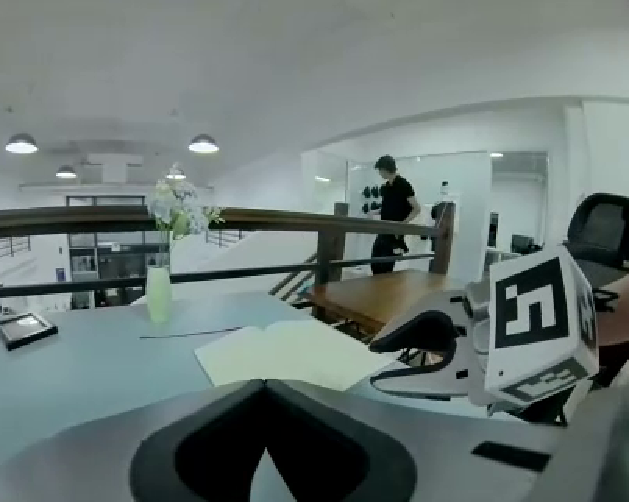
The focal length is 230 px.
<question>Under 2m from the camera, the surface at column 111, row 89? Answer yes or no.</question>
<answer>no</answer>
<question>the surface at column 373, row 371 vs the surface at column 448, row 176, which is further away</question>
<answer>the surface at column 448, row 176</answer>
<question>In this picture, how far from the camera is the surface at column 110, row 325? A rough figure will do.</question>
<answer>0.4m</answer>
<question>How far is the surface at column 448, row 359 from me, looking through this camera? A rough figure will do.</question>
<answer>0.2m</answer>
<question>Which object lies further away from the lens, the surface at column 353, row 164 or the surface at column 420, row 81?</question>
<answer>the surface at column 353, row 164</answer>
